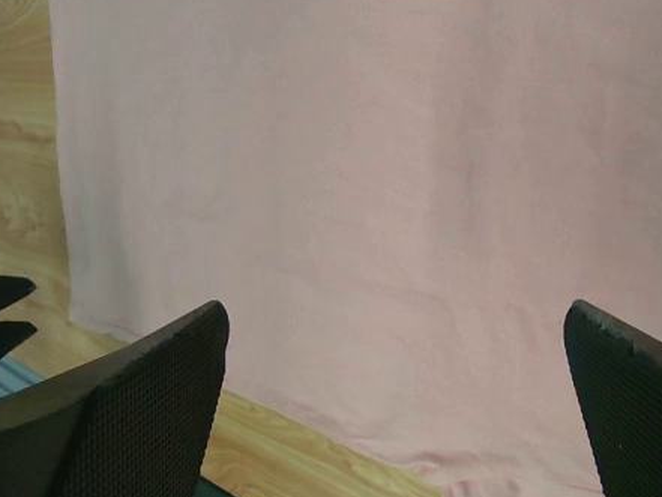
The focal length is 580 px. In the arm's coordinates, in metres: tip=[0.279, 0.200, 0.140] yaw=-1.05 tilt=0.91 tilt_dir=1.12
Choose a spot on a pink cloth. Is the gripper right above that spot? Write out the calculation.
Pink cloth: pixel (389, 119)
Going straight down, the gripper lands at: (572, 251)
Gap right in the picture ≈ -0.097 m
Gap up in the picture ≈ 0.059 m
Picture right, in the arm's axes = (cos(yaw), sin(yaw)) = (cos(-1.05), sin(-1.05)) = (0.498, -0.867)
Picture up, in the arm's axes = (-sin(yaw), cos(yaw)) = (0.867, 0.498)
Move = gap right × picture right + gap up × picture up = -0.097 × (0.498, -0.867) + 0.059 × (0.867, 0.498) = (0.003, 0.113) m
Goal = tip + move = (0.279, 0.200) + (0.003, 0.113) = (0.282, 0.313) m
Length of the move = √(0.003² + 0.113²) = 0.113 m
Lined up (within 0.02 m)? 0.113 ≥ 0.02, so no
